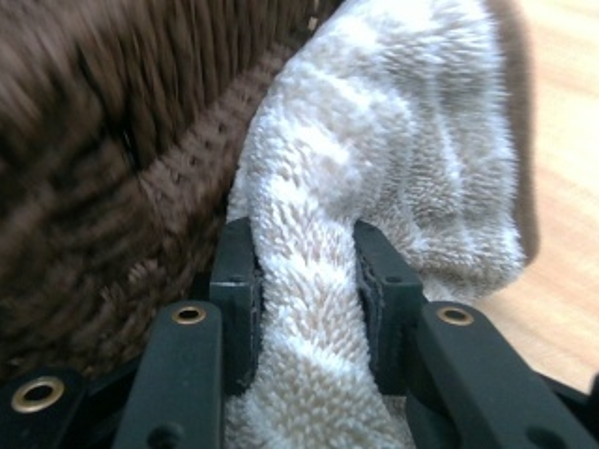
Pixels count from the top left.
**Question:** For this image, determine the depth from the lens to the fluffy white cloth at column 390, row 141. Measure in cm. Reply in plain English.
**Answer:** The depth of the fluffy white cloth at column 390, row 141 is 9.8 cm.

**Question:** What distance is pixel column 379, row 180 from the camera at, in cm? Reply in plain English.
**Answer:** The depth of pixel column 379, row 180 is 10.1 cm.

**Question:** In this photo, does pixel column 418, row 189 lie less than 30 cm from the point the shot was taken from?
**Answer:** yep

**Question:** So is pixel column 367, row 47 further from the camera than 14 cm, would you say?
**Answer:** nope

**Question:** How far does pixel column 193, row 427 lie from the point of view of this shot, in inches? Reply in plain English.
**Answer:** The range from the camera to pixel column 193, row 427 is 1.9 in.

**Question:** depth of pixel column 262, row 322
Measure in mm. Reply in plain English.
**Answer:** Seen from the camera, pixel column 262, row 322 lies at a depth of 84 mm.

